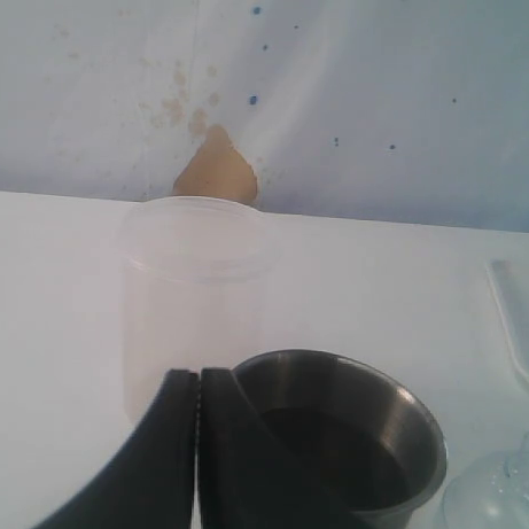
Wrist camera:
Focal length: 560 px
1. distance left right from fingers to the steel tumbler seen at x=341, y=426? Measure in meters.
Best guess: 0.066 m to the right.
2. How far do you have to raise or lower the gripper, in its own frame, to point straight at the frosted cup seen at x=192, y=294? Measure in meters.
It's 0.055 m down.
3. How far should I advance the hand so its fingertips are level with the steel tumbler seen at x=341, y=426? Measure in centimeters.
Something like 10.9 cm.
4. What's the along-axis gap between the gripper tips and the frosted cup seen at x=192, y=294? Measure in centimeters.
The frosted cup seen at x=192, y=294 is 17.1 cm ahead.
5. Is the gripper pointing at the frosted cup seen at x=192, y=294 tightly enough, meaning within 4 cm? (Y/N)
N
